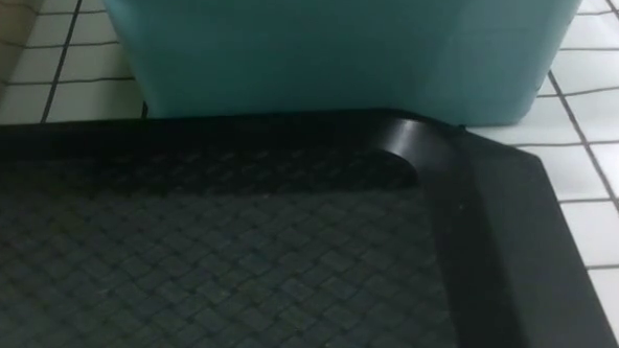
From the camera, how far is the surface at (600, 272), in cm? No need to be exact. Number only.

36

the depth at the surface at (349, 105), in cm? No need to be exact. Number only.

43

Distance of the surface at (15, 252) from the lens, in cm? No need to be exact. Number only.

37

